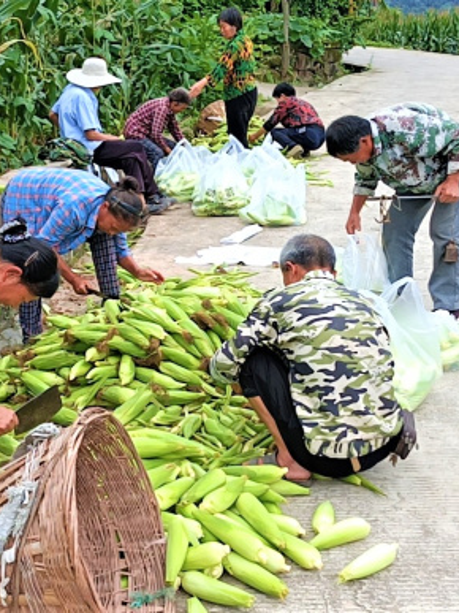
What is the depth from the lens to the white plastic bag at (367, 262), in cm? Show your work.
Edge pixels: (364, 231), (364, 290)
Physical span across the view ≈ 36.9 cm
Span in pixels = 290 − 231 = 59 px
Focal length ≈ 830 px
Distance = focal length × physical span / span in pixels = 830 × 36.9 / 59 = 519.1 cm
